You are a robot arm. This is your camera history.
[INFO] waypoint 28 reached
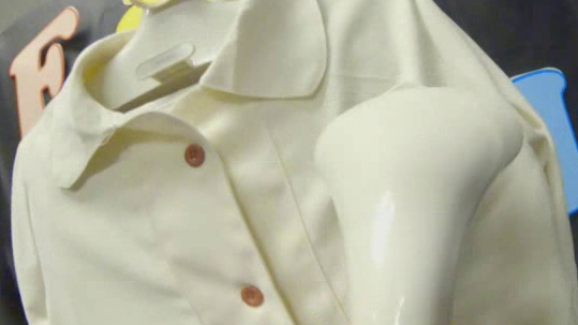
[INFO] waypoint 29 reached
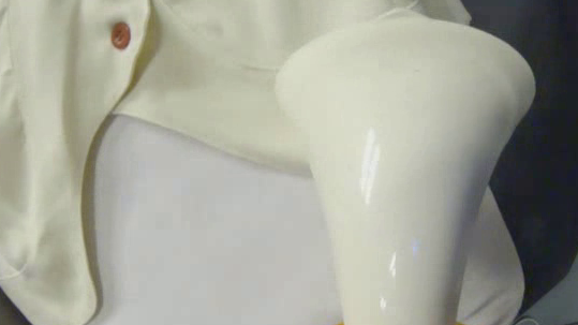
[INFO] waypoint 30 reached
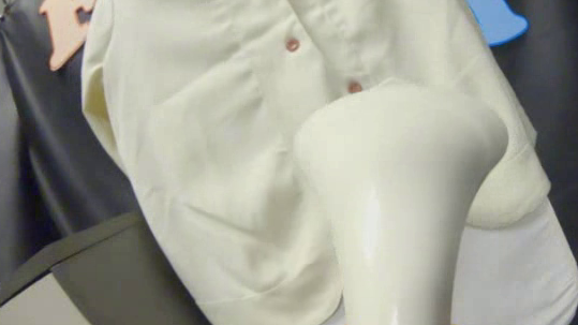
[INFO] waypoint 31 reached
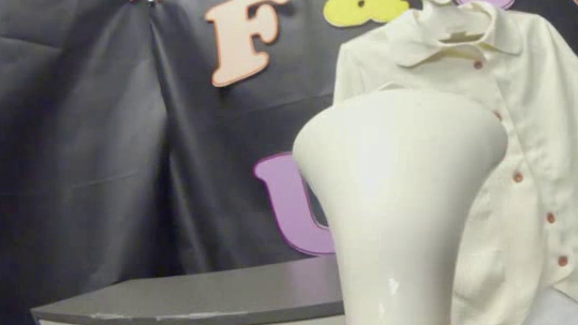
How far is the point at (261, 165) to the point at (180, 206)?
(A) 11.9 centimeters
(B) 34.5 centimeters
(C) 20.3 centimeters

C

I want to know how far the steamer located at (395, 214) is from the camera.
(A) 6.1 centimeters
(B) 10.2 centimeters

B

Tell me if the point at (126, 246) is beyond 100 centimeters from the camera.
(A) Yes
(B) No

B

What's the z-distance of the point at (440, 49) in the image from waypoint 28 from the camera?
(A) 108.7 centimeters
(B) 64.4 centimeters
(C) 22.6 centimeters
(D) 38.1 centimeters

C

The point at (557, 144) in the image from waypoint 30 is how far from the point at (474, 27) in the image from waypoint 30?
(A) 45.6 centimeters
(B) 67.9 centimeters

A

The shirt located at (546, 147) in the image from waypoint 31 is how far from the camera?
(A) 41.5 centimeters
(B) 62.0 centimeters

A

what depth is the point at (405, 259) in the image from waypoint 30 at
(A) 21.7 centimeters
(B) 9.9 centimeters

B

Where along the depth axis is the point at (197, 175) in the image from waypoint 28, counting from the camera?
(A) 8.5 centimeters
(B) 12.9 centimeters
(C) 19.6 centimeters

C

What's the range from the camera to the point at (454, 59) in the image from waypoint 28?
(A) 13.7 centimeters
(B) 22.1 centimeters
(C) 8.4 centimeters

B

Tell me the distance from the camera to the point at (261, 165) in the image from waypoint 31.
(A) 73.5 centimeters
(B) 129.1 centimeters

A

